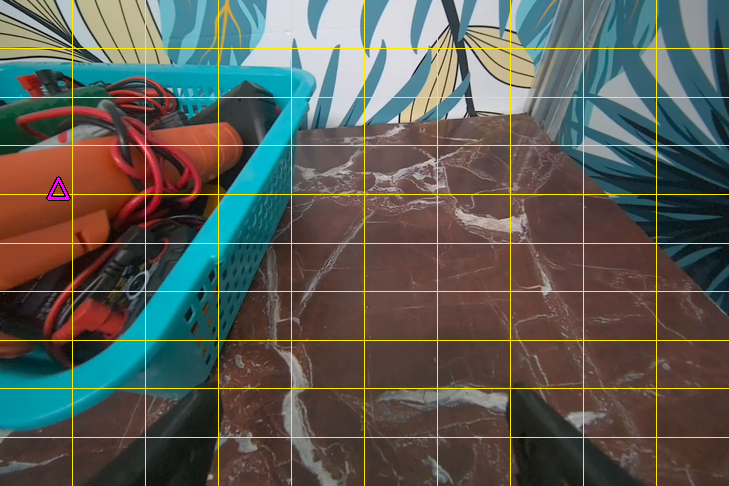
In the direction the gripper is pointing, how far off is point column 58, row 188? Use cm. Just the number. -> 5.0
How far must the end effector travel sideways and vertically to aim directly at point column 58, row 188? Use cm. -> left: 12.2, then up: 4.8
